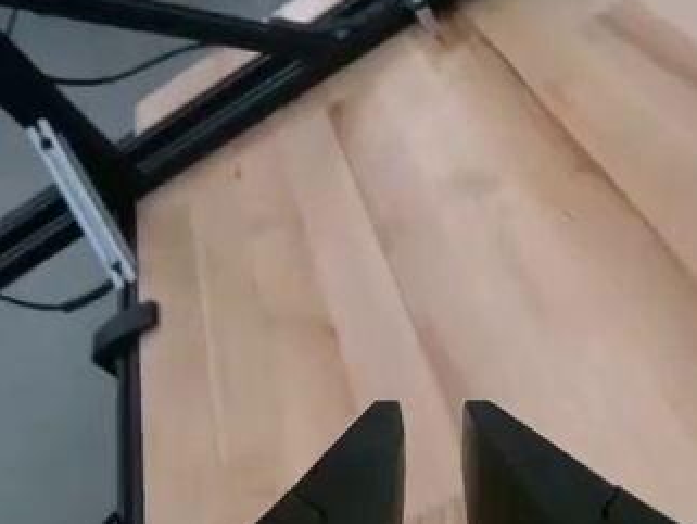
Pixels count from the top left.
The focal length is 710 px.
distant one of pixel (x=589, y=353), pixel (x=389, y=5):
pixel (x=389, y=5)
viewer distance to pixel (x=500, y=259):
0.40 meters
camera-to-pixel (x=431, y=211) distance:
0.45 meters
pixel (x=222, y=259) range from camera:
0.53 meters
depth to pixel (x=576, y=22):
0.50 meters
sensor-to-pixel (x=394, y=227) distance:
0.46 meters
